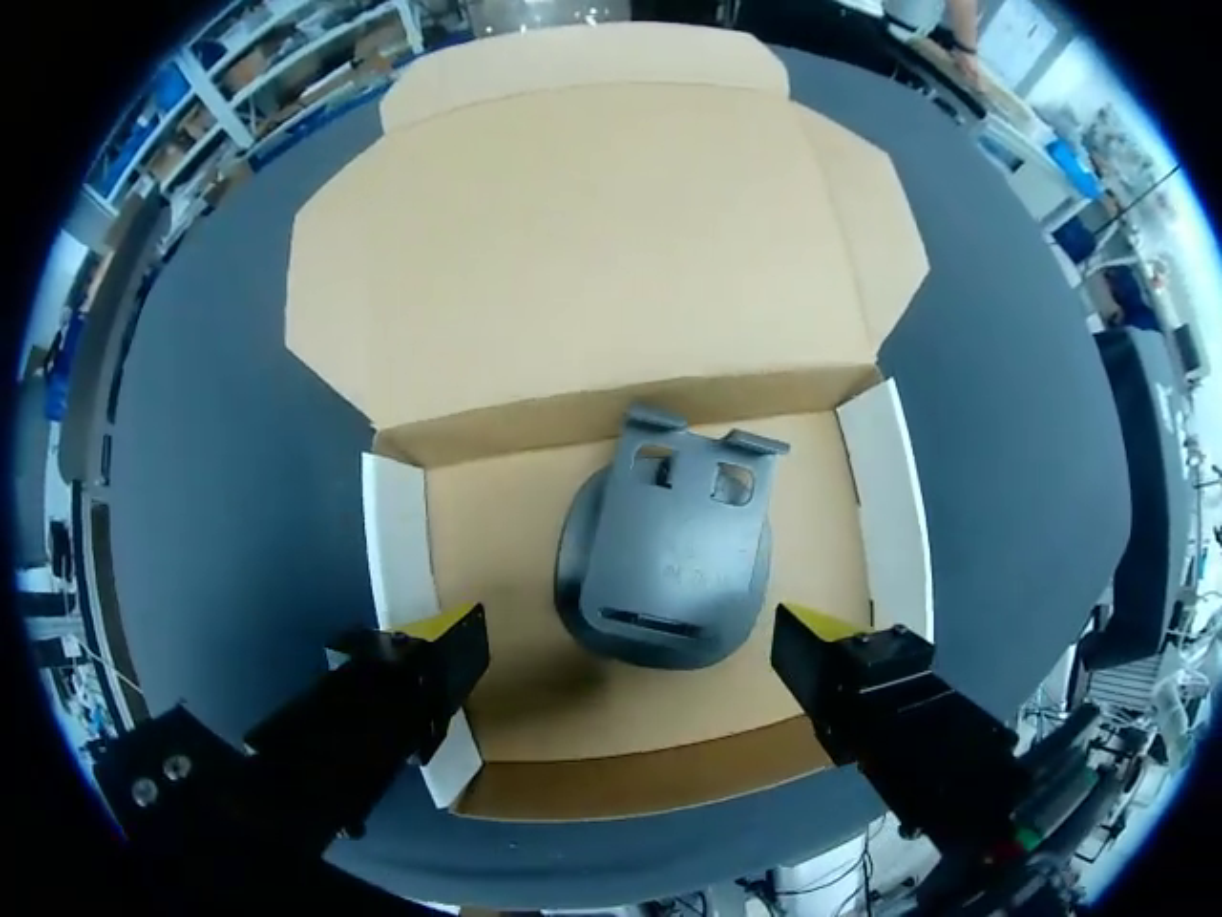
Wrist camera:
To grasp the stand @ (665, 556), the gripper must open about 85 millimeters.
